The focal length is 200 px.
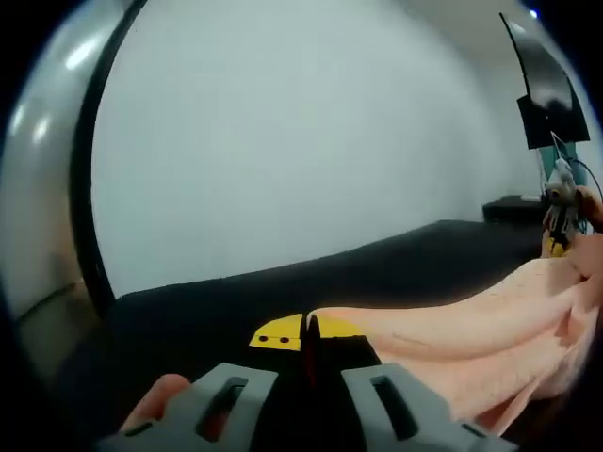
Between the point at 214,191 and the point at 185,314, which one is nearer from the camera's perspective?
the point at 185,314

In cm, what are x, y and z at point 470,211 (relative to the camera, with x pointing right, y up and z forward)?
(96.0, 9.2, 86.7)

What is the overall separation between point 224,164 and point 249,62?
1.031 ft

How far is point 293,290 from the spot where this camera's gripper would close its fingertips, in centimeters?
22.8

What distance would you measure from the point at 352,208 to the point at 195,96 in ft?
1.729

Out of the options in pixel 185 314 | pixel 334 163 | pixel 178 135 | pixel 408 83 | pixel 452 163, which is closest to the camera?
pixel 185 314

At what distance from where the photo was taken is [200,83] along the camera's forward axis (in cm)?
35.6

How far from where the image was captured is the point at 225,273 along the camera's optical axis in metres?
0.441

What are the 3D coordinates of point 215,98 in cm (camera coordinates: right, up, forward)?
(-22.4, 31.9, 38.1)

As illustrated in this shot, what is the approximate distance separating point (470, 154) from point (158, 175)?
145.5cm

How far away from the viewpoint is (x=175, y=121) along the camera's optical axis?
0.350 m

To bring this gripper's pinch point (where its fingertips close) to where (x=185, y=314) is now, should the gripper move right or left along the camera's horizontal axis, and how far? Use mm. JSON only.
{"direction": "left", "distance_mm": 200}

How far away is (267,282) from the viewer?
39.5 centimetres

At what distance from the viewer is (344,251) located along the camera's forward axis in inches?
21.24

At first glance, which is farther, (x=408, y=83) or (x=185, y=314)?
(x=408, y=83)

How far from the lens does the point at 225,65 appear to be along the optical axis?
37.2 cm

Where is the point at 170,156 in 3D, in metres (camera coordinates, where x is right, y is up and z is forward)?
(-0.312, 0.162, 0.359)

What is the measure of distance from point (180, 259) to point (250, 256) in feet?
0.564

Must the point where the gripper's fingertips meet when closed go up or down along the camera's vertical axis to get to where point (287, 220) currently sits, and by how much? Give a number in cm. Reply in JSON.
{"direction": "up", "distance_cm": 6.6}

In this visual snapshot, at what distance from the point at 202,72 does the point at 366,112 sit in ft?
1.674

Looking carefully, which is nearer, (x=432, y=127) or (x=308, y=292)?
(x=308, y=292)

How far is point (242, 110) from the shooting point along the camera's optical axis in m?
0.413

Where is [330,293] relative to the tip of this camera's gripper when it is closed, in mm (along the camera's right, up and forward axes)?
(42, -58, 190)

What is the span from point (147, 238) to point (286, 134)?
1.400ft

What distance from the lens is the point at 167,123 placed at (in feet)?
1.122

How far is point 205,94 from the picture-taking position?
369mm

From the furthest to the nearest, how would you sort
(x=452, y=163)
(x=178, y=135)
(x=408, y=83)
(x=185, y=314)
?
1. (x=452, y=163)
2. (x=408, y=83)
3. (x=178, y=135)
4. (x=185, y=314)
